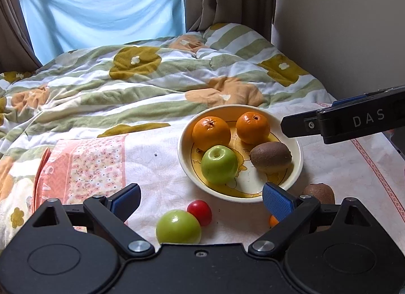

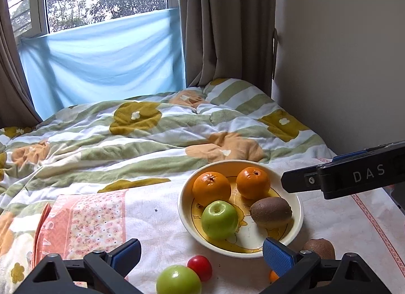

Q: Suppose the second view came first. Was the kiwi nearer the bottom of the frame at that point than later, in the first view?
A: Yes.
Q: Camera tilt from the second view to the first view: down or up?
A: Down.
